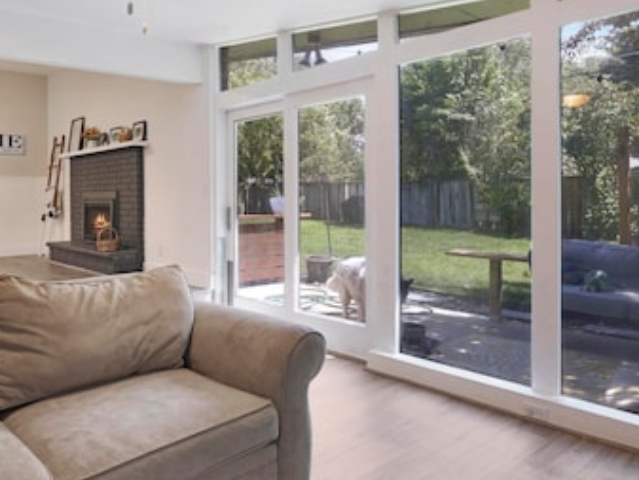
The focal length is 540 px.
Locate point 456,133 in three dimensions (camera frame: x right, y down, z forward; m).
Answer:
(0.80, -0.66, 3.47)

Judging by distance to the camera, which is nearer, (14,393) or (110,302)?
(14,393)

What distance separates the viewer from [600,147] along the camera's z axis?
2.95 m

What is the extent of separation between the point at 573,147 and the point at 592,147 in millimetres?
82

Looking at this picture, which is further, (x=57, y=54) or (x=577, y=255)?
(x=57, y=54)

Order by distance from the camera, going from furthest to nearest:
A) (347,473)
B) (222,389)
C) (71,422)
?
(347,473) > (222,389) > (71,422)

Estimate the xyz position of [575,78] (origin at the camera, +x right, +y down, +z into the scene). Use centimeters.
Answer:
(127, -83, 298)

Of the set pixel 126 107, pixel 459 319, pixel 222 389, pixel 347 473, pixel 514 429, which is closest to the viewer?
pixel 222 389

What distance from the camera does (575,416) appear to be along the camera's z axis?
9.57ft

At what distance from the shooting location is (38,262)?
671 cm

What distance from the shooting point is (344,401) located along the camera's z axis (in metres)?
3.16

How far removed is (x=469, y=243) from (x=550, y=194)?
577mm

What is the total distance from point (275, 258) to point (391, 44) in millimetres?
1867

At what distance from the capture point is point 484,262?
342 cm

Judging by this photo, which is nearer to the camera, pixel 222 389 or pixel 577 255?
pixel 222 389

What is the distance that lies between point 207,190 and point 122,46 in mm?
1426

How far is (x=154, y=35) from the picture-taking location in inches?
166

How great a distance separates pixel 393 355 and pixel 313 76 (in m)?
2.02

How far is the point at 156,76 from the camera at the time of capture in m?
4.44

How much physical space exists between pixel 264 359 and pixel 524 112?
83.1 inches

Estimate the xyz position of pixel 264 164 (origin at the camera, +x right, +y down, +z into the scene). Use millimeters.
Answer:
(-483, -637, 4478)

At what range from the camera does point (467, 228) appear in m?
3.45

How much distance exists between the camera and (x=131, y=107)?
5806 millimetres
